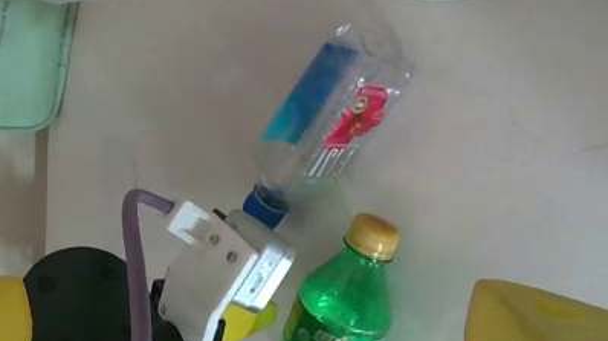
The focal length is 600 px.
measured depth of the green bottle at (342, 315) (mm) = 359
the blue label at (309, 92) left/right of gripper = right
in-plane offset from the tool axis to the green bottle at (342, 315) (mm; positive means right and up) = +58, -208
TCP to the blue label at (309, 92) along tool axis (mm) = 287
